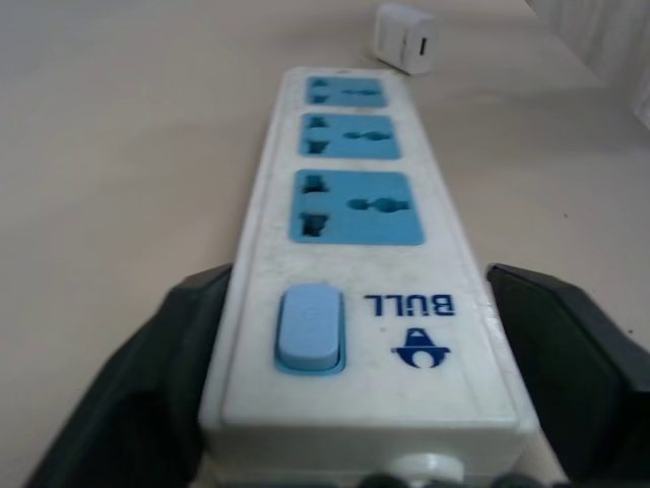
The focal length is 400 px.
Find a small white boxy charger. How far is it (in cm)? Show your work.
Position in the image: (404, 29)
Endpoints: (374, 34), (435, 43)
Apparent span = √((435 - 374)² + (43 - 34)²) = 62 px
Physical span ≈ 4.2 cm
Depth = focal length × physical span / apparent span = 400 × 4.2 / 62 = 27.1 cm
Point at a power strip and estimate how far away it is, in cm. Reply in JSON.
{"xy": [362, 363], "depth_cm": 6.9}
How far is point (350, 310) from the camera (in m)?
0.08
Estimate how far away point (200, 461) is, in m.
0.07
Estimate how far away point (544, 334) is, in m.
0.08
